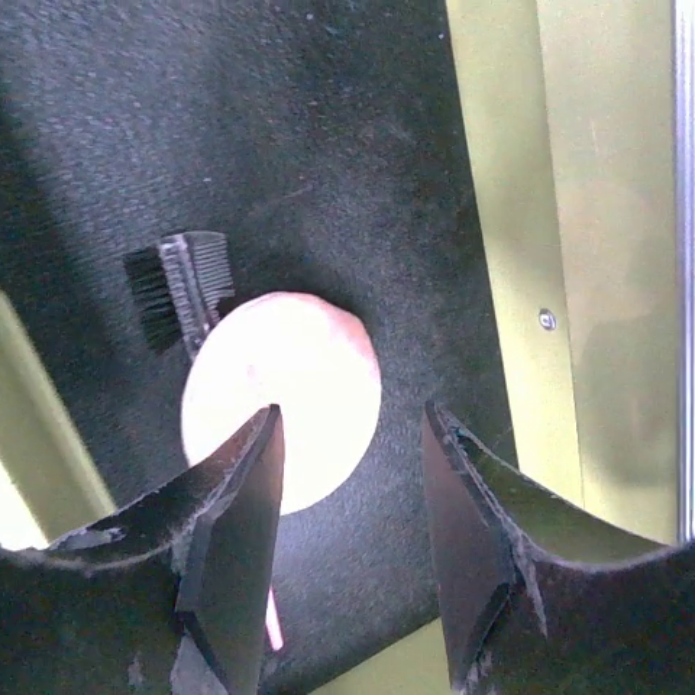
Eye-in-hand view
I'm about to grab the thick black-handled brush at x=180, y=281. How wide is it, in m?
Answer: I'd put it at 0.024 m.
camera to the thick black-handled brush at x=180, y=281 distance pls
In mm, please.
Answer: Maybe 155 mm.
